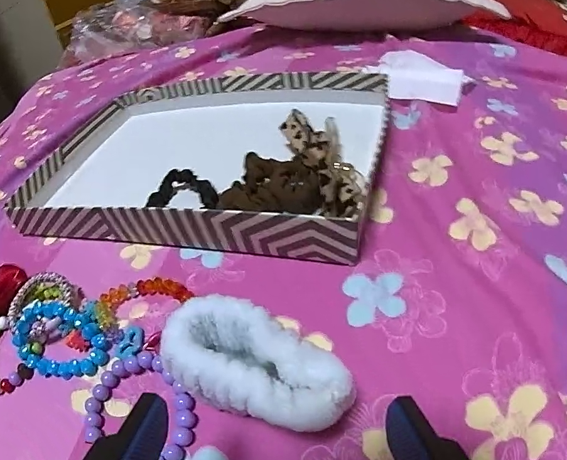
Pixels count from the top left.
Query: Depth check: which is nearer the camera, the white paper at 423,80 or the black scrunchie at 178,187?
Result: The black scrunchie.
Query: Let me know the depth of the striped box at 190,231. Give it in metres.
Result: I'd say 0.24m.
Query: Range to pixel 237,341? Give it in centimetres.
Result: The depth is 16cm.
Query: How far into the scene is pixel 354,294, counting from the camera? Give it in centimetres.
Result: Estimated at 21cm.
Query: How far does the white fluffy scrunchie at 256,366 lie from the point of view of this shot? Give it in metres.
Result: Close to 0.15m.
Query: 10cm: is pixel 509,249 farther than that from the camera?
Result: Yes.
